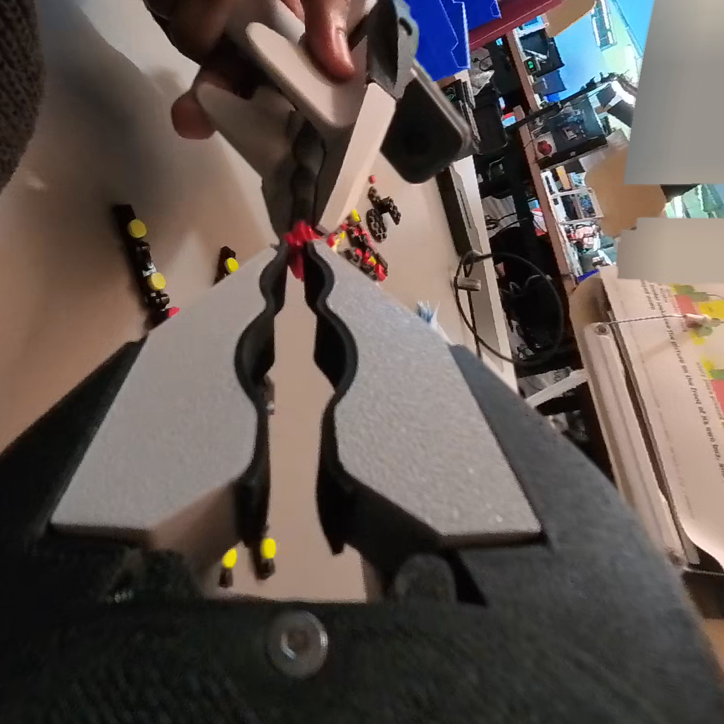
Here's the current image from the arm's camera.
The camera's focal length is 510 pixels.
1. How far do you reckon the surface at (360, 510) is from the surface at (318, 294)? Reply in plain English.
The distance is about 5.8 cm.
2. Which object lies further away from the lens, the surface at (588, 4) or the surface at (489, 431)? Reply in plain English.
The more distant is the surface at (588, 4).
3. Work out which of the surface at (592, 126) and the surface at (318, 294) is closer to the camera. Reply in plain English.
Closer: the surface at (318, 294)
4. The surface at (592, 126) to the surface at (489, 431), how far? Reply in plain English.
Straight line: 244.0 cm.
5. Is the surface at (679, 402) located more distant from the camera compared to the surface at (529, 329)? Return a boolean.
False
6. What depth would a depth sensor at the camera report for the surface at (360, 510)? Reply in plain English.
7.5 cm from the camera.
